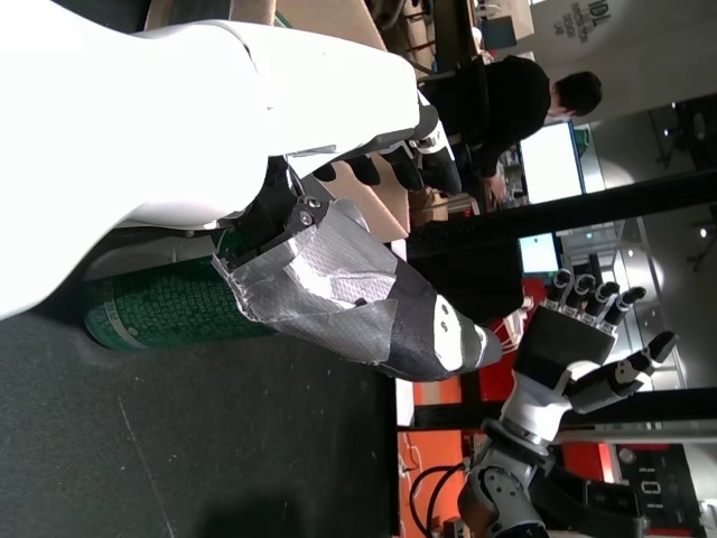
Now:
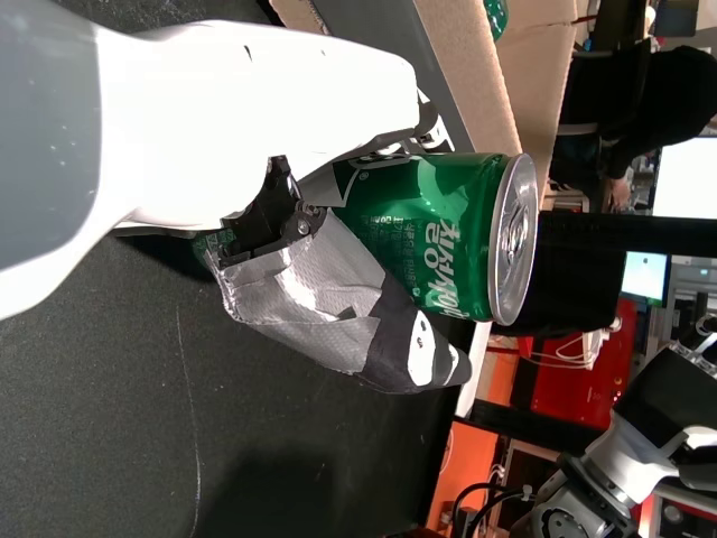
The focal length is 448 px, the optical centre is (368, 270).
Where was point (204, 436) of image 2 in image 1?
[170, 504]
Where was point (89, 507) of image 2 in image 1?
out of view
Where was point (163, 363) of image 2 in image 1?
[117, 450]
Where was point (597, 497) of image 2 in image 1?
[517, 446]
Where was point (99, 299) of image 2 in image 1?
[49, 411]
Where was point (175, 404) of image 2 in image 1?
[137, 482]
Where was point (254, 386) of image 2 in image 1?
[204, 448]
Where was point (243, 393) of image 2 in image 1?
[196, 457]
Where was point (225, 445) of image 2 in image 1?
[191, 507]
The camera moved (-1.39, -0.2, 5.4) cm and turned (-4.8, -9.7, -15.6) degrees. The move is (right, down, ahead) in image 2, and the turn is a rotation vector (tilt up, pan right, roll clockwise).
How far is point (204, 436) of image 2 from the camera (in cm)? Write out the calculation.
Same point in image 1: (170, 504)
Lens distortion: small
With the camera's turn undone = (170, 504) rotated by (4.8, 9.7, 15.6) degrees = (215, 400)
Disparity in y = 400 − 436 = -36 px
Pixels from centre = 400 − 270 = 130 px
Depth = (focal length × move down − pixels from centre × move ahead) ÷ disparity = (448 × (-0.2) − 130 × 5.4) ÷ (-36) = (-89.6 − 702) ÷ (-36) = -791.6 ÷ (-36) = 22.0 cm
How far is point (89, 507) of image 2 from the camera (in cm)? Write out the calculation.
Same point in image 1: out of view, so can't triangulate
Estimated depth ≈ 17.5 cm
